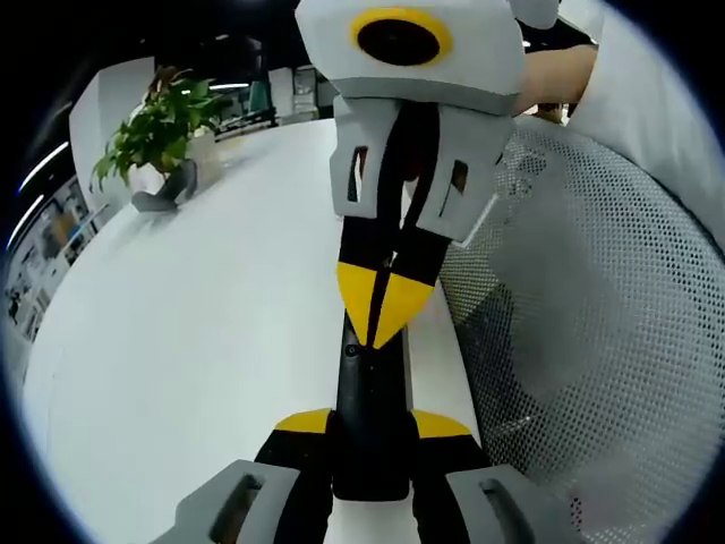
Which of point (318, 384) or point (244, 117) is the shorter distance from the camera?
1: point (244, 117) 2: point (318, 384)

2

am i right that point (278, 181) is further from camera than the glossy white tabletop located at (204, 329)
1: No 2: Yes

2

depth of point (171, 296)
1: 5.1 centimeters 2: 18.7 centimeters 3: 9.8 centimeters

2

